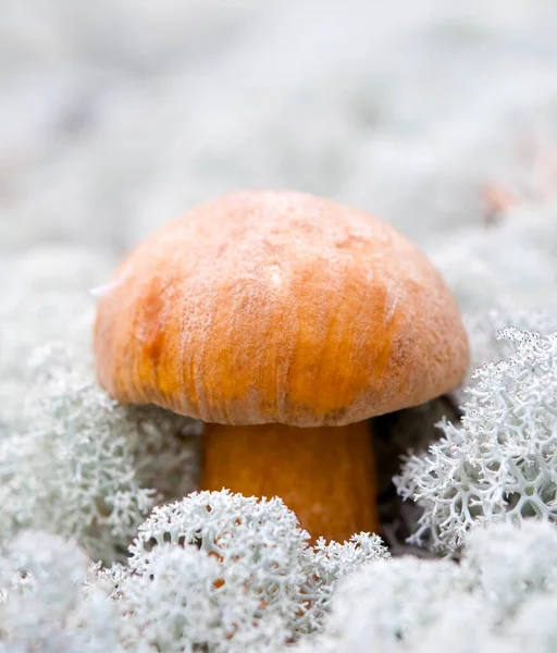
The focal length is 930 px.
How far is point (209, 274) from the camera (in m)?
0.140
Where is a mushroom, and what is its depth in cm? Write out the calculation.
Pixel: (281, 344)
Edge pixels: (118, 272), (421, 403)
Span in pixels = √((421 - 118)² + (403 - 272)²) = 330 px
Physical span ≈ 5.0 cm
Distance from the camera = focal length · physical span / span in pixels = 930 · 5.0 / 330 = 14.1 cm
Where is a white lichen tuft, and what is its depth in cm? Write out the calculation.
Pixel: (232, 574)
Edge pixels: (121, 587), (386, 556)
Span in pixels = √((386 - 121)² + (587 - 556)²) = 267 px
Physical span ≈ 3.5 cm
Distance from the camera = focal length · physical span / span in pixels = 930 · 3.5 / 267 = 12.2 cm
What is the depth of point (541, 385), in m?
0.127
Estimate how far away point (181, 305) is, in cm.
13.9
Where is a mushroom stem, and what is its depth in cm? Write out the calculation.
Pixel: (299, 471)
Edge pixels: (203, 443), (375, 495)
Span in pixels = √((375 - 203)² + (495 - 443)²) = 180 px
Physical span ≈ 2.9 cm
Distance from the camera = focal length · physical span / span in pixels = 930 · 2.9 / 180 = 15.0 cm
